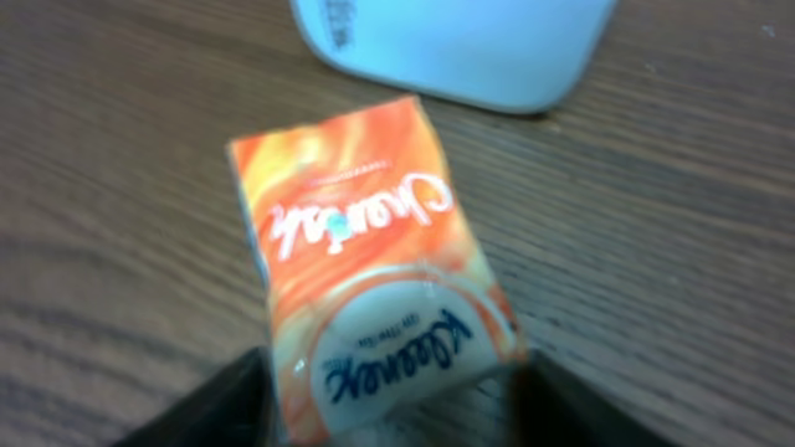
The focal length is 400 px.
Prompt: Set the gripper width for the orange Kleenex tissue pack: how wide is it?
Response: Roughly 4.7 cm

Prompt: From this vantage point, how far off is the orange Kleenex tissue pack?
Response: Roughly 8.1 cm

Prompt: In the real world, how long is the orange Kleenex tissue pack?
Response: Roughly 6.9 cm

